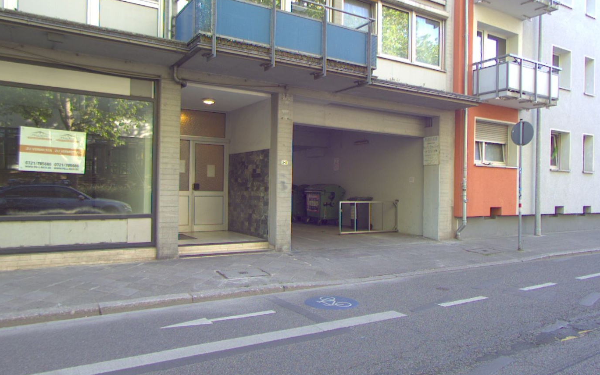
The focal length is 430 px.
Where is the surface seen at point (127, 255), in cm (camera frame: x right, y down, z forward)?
(-319, 121, 782)

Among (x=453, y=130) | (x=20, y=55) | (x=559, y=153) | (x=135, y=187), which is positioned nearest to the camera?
(x=20, y=55)

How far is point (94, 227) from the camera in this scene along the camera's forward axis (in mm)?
7513

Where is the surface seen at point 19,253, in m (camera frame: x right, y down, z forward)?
(-4.61, 1.04, 6.85)

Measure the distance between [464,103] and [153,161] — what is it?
27.4ft

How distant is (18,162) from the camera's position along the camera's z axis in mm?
6845

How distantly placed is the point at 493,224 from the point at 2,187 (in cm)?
1943

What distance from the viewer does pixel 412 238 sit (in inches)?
465

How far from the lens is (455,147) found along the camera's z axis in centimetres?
1259

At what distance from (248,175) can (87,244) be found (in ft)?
13.2

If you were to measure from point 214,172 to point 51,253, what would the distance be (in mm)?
4951

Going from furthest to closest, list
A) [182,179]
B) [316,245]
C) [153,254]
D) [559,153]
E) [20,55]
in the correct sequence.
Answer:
[559,153] → [182,179] → [316,245] → [153,254] → [20,55]

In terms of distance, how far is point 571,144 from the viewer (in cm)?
1602

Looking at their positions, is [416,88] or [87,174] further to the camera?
[87,174]

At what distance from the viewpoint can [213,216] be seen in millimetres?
11284

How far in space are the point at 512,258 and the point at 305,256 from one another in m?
4.94

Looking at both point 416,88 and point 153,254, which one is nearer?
point 153,254

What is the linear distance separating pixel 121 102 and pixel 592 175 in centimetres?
1692

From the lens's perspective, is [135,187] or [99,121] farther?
[99,121]

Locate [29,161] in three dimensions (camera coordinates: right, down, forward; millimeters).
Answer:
(-4518, -415, 6954)

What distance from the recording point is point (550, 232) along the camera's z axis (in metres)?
14.3

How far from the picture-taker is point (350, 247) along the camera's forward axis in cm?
1016

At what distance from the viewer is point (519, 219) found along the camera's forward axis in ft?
48.1
